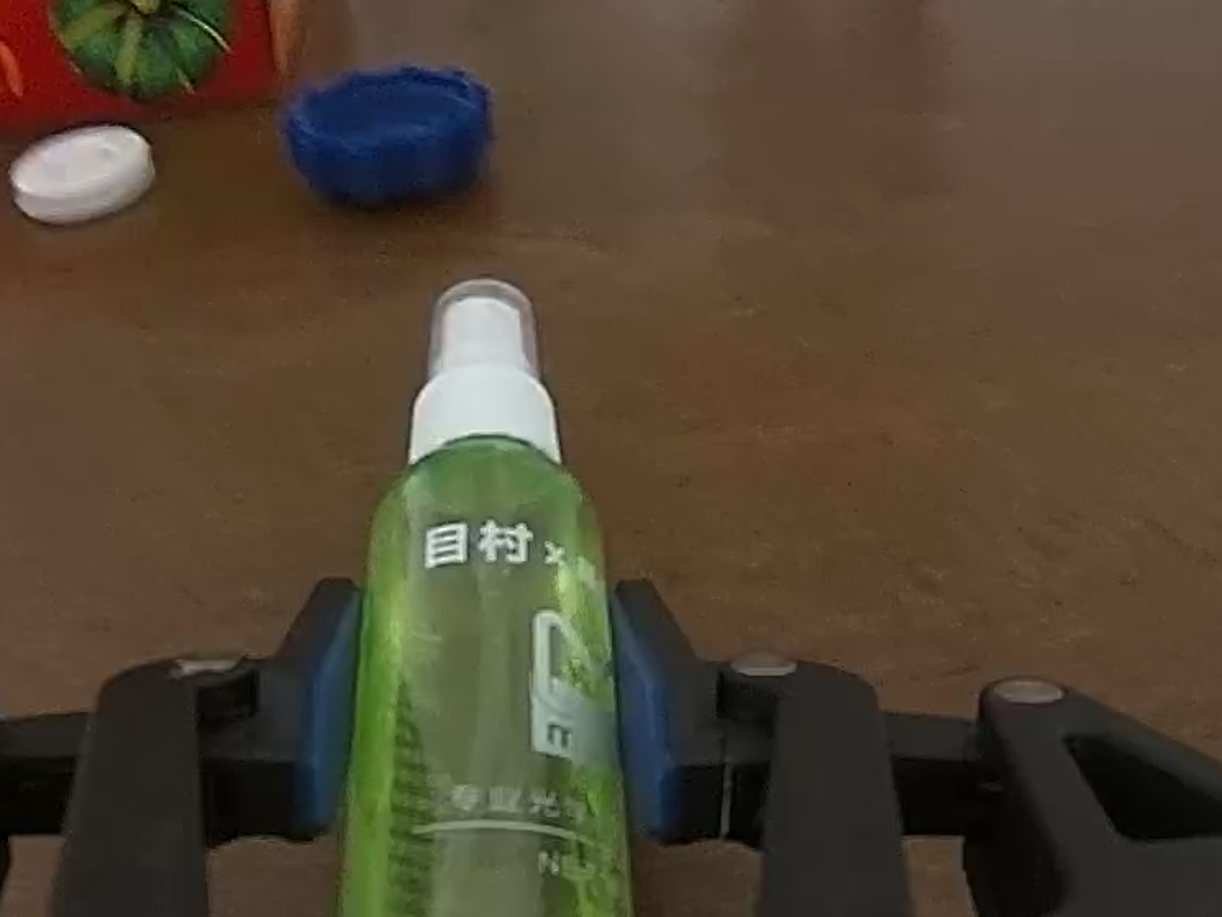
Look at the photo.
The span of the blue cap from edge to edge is 0.052 metres.
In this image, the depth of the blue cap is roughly 0.306 metres.
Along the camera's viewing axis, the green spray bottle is 0.108 metres out.
